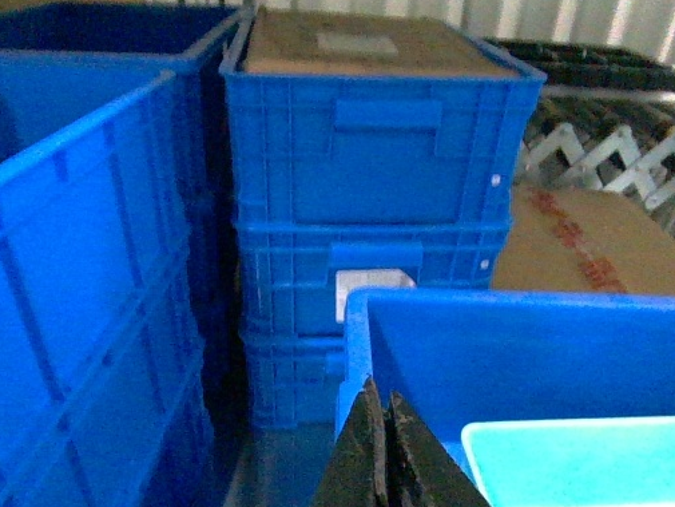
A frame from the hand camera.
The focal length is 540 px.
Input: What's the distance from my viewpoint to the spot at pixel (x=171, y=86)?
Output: It's 19.7 inches away.
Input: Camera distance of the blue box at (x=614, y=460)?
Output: The blue box at (x=614, y=460) sits about 16.9 inches away.
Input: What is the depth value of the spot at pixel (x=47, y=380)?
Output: Depth: 12.6 inches.
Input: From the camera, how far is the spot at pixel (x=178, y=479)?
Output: 22.9 inches or so.
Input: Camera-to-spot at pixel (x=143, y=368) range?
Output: That's 18.8 inches.
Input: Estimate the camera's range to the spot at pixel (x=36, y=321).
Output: The spot at pixel (x=36, y=321) sits about 12.1 inches away.
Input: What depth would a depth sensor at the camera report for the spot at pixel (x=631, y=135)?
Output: About 41.5 inches from the camera.
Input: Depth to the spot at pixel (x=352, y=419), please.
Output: Somewhere near 3.3 inches.
